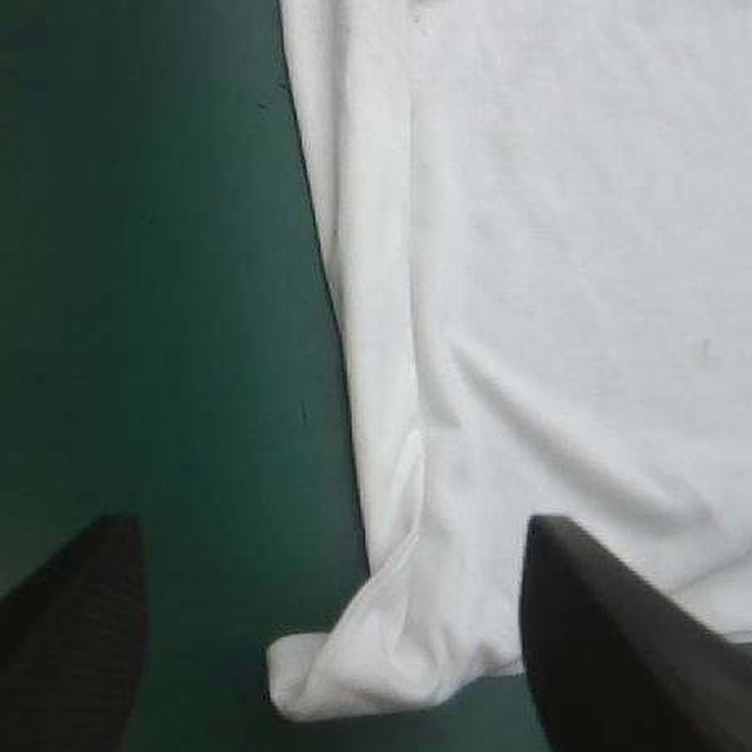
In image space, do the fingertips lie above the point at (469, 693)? Yes.
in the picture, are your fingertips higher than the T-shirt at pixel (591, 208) No.
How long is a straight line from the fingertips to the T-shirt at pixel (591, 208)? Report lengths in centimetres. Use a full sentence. Distance from the claw tips to the T-shirt is estimated at 26.2 cm.
